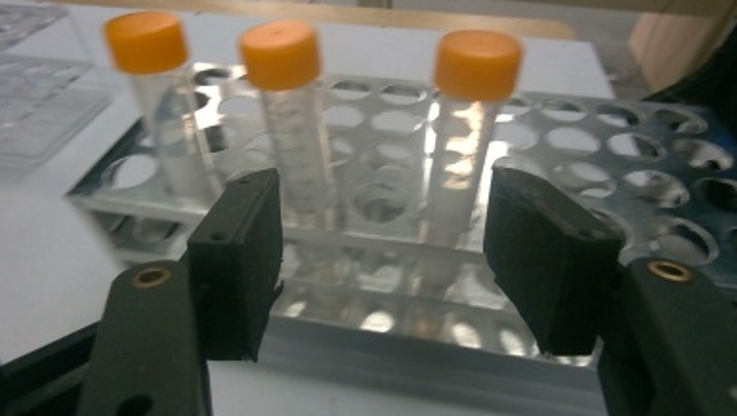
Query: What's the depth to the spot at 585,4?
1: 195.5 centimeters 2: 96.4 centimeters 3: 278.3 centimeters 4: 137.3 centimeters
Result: 4
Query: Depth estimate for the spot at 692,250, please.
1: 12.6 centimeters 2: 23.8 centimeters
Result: 1
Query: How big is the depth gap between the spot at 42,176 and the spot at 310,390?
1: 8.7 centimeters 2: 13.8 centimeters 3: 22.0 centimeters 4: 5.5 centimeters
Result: 1
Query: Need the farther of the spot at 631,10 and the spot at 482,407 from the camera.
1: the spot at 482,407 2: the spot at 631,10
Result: 2
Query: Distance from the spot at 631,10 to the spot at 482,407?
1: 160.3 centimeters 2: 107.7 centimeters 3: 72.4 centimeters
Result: 1
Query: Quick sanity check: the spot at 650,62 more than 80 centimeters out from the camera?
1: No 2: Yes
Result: 2
